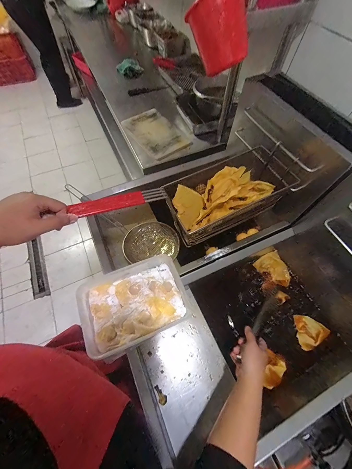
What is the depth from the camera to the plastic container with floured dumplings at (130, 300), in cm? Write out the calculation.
Opposite edges: (81, 326), (185, 292)
Real size parallel to the image plane: about 26.9 cm
Apparent size = sqrt((185 - 81)^2 + (326 - 292)^2) = 109 px
Focal length: about 190 px
Depth = focal length * real size / apparent size = 190 * 26.9 / 109 = 46.9 cm
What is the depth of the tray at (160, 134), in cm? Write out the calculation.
Opposite edges: (121, 123), (192, 144)
Real size parallel to the image plane: about 33.2 cm
Apparent size = sqrt((192 - 121)^2 + (144 - 123)^2) = 74 px
Depth = focal length * real size / apparent size = 190 * 33.2 / 74 = 85.2 cm
